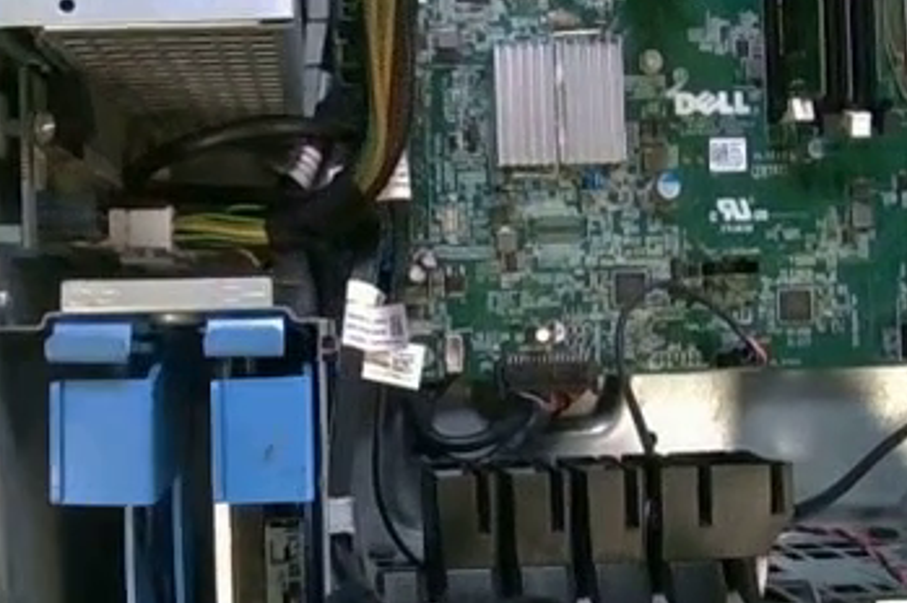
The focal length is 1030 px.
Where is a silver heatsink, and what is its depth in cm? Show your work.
Position in the image: (557, 84)
Endpoints: (557, 37), (563, 165)
Span in pixels = sqrt((563 - 557)^2 + (165 - 37)^2) = 128 px
True span: about 4.4 cm
Distance from the camera = focal length * true span / span in pixels = 1030 * 4.4 / 128 = 35.4 cm
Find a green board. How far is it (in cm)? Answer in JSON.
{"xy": [528, 258], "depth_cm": 35.7}
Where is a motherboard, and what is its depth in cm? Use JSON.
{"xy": [770, 53], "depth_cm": 35.5}
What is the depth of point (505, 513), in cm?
28.3
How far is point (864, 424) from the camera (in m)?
0.37
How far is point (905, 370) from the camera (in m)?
0.37
